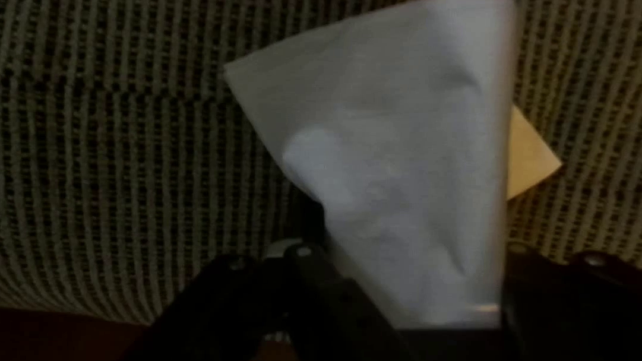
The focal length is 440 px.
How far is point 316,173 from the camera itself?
13.2 cm

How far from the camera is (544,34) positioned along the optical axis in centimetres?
14.6

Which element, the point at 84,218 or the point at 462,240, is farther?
the point at 84,218

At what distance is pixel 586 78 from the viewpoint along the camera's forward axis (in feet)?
0.481

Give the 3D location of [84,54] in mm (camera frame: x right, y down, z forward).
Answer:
(-73, -39, 131)

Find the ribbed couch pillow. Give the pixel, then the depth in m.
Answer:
[103, 151], 0.135 m

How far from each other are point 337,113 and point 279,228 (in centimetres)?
4.7

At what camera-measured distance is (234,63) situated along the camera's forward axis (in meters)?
0.134

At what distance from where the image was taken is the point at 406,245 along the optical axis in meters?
0.126

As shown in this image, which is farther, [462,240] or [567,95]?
[567,95]

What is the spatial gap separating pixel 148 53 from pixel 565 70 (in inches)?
5.31

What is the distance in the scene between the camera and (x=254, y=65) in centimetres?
13.3

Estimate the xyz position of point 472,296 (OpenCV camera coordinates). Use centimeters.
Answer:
(4.1, 3.1, 11.9)

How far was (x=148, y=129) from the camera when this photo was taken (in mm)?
135

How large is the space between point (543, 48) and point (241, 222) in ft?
0.382

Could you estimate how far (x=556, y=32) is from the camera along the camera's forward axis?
0.484 feet

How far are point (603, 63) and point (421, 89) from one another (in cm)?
6.9

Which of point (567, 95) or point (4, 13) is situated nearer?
point (4, 13)

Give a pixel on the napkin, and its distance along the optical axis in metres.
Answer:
(399,109), 0.124 metres
